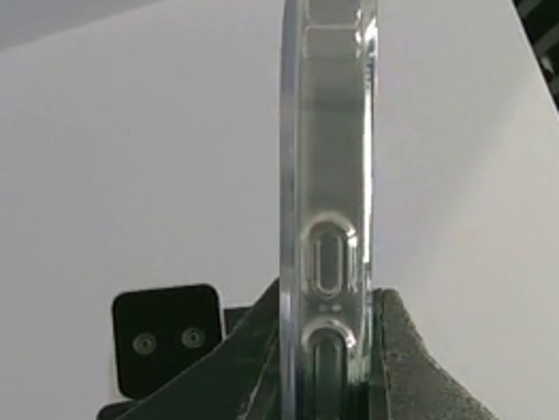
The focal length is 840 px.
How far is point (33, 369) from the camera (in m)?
0.772
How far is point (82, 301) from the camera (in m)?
0.797
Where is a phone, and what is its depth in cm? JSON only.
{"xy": [333, 1], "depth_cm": 10.7}
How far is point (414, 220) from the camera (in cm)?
91.1
